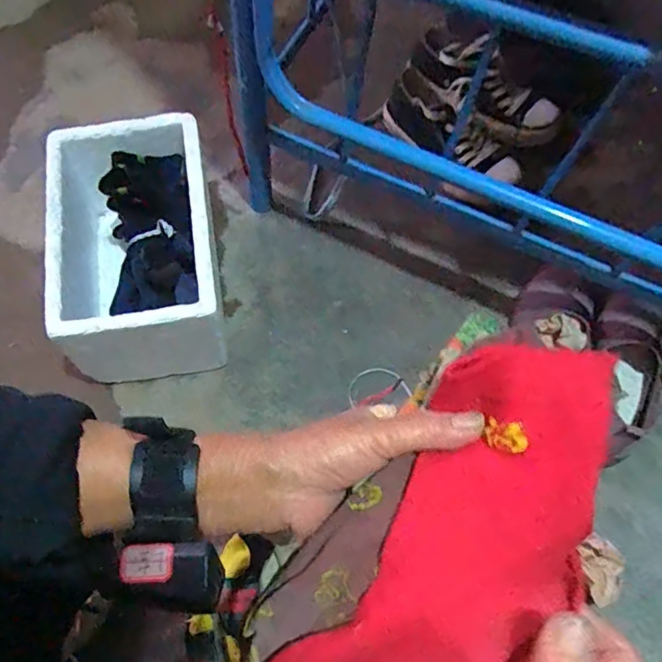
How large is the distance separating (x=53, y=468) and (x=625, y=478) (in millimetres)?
623

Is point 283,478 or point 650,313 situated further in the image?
point 650,313

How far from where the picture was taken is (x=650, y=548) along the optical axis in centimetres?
61.0

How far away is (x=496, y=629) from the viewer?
0.793 feet

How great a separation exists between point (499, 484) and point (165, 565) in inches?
6.79

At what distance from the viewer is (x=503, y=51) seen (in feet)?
2.743

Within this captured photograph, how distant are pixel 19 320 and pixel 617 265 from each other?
763 millimetres

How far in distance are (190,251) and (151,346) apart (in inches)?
4.55

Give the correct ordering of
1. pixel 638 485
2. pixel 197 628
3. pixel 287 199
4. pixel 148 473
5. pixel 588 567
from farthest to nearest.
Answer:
pixel 287 199 → pixel 638 485 → pixel 588 567 → pixel 197 628 → pixel 148 473

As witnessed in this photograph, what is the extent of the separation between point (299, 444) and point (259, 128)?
1.715ft

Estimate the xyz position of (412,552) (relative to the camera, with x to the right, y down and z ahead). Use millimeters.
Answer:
(40, 112, 260)

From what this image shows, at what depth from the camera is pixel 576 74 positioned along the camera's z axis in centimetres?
82.3

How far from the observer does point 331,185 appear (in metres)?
0.787

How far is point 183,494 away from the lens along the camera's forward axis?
258 millimetres

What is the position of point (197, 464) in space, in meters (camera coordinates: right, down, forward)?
(-0.071, 0.071, 0.263)

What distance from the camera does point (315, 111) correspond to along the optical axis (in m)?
0.589

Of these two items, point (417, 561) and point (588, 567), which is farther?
point (588, 567)

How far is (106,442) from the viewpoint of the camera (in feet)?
0.860

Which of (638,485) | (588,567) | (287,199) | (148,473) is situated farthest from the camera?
(287,199)

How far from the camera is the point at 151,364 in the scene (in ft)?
2.033

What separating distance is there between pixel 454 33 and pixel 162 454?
2.528 feet

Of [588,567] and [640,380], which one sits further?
[640,380]

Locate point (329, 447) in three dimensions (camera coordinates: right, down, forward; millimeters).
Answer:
(-2, 62, 271)
